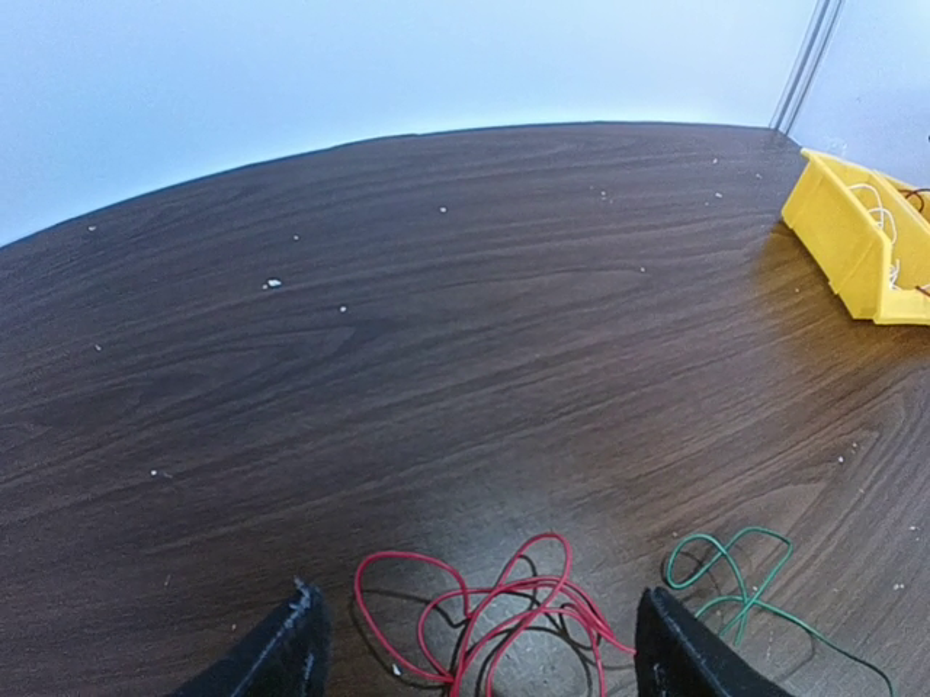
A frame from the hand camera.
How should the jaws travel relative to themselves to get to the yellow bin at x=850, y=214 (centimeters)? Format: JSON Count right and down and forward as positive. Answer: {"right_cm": 30.9, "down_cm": -7.1, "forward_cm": 27.8}
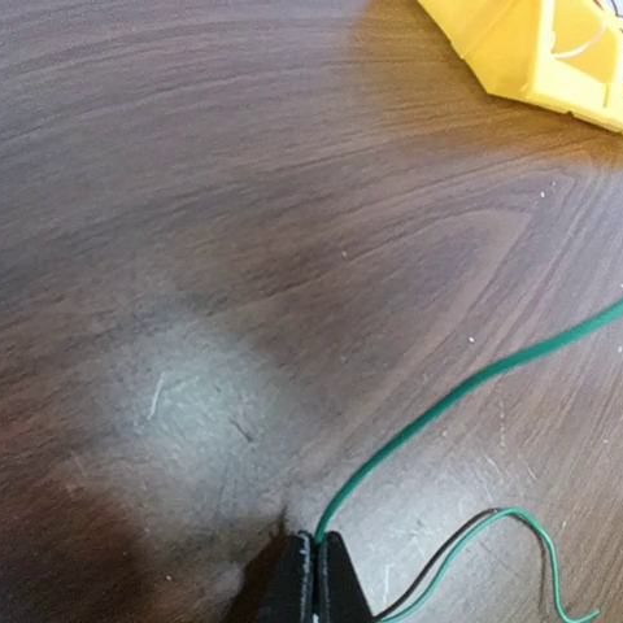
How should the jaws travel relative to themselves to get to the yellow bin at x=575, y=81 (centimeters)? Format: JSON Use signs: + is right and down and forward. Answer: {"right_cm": 16.0, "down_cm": -13.8, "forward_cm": 18.8}
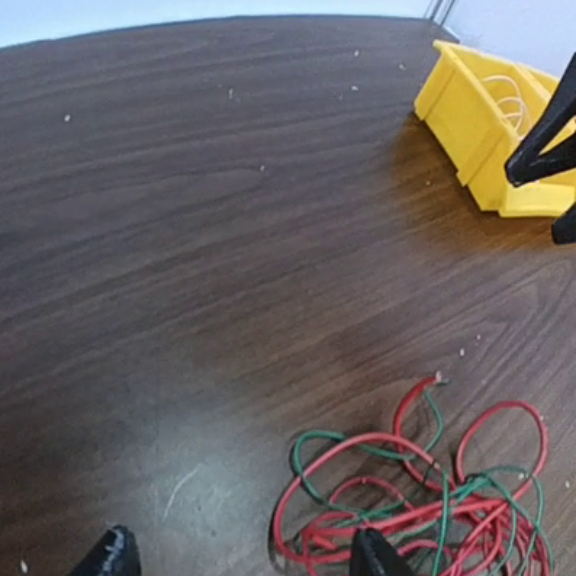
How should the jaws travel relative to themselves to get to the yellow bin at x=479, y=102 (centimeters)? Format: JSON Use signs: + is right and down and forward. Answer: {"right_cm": 20.0, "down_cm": -9.2, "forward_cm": 33.3}
